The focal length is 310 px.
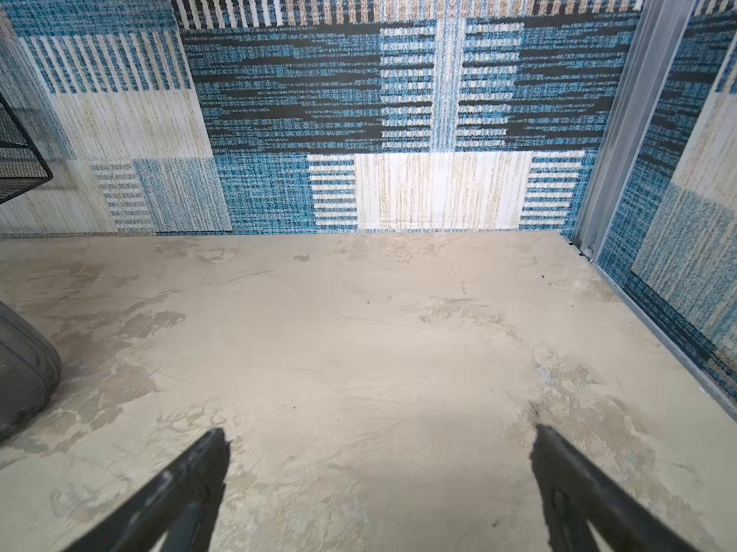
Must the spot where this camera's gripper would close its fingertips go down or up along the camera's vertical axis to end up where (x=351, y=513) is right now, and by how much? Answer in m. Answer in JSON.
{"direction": "down", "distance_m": 0.083}

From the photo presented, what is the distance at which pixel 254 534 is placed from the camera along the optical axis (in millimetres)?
182

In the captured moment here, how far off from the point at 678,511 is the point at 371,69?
1.549ft

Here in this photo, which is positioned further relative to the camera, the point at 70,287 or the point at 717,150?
the point at 70,287

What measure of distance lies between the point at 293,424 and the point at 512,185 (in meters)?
0.413

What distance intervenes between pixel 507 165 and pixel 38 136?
0.687m

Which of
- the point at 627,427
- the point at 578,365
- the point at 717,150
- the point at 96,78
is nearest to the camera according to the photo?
the point at 627,427

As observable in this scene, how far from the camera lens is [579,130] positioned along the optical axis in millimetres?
406

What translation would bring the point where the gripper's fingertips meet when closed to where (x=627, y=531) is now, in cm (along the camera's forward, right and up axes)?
(-3.6, 4.7, 0.3)

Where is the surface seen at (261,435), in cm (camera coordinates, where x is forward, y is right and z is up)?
(22.9, -7.6, -10.7)

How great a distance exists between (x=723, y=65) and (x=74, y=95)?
758mm

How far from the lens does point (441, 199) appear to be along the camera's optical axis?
0.470m

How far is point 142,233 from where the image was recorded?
539 millimetres

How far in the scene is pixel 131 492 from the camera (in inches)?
8.04

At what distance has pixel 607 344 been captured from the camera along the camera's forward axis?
10.92 inches

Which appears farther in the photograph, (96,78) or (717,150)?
(96,78)

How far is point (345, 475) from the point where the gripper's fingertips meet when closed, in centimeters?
13.2

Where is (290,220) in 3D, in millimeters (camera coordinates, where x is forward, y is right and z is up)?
(511, -125, 86)

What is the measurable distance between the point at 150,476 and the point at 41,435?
0.103 m

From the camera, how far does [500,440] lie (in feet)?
0.707

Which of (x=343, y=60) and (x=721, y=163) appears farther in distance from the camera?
(x=343, y=60)

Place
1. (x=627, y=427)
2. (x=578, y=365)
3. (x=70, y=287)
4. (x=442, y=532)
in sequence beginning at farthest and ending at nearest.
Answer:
1. (x=70, y=287)
2. (x=578, y=365)
3. (x=627, y=427)
4. (x=442, y=532)

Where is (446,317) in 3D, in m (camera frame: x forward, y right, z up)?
(0.317, 0.081, -0.040)

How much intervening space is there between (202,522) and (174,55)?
0.506 meters

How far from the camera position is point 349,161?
0.457m

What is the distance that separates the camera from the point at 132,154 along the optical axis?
0.479 metres

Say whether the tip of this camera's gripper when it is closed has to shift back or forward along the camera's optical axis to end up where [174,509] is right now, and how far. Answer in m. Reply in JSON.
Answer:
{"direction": "back", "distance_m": 0.021}
